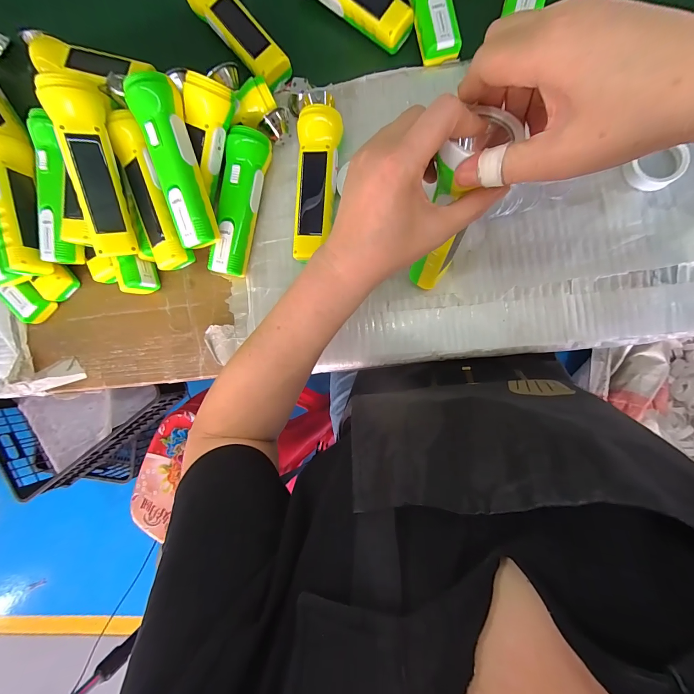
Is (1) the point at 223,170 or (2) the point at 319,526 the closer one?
(2) the point at 319,526

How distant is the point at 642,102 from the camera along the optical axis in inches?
5.72

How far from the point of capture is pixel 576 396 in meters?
0.258

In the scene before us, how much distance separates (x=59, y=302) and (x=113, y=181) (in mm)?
200

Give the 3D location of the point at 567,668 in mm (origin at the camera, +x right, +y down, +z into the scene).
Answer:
(85, 124, 125)

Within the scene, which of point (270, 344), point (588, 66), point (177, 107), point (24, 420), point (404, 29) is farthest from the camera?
point (24, 420)

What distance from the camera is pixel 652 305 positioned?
13.18 inches

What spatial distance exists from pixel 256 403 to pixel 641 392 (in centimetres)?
79.9

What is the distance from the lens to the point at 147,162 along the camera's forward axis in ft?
1.099

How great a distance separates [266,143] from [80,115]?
16.7 centimetres

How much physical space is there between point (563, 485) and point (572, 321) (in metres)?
0.255

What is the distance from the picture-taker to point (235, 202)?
1.193 ft

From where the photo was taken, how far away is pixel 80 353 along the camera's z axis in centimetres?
42.8

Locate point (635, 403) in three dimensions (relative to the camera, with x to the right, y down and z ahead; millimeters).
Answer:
(589, 115, 664)

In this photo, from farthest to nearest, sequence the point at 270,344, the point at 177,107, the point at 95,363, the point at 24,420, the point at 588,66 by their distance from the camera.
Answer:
the point at 24,420, the point at 95,363, the point at 177,107, the point at 270,344, the point at 588,66

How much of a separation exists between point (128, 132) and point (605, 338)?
53.7 cm

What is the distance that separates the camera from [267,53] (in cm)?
36.7

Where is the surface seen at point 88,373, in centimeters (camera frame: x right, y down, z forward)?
(-33.3, 3.4, 41.9)

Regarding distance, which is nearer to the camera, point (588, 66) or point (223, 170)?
point (588, 66)

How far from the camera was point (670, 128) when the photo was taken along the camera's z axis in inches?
5.80

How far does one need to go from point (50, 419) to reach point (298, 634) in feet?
4.103

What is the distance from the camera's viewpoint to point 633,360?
0.691m

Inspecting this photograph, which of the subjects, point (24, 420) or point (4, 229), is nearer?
point (4, 229)
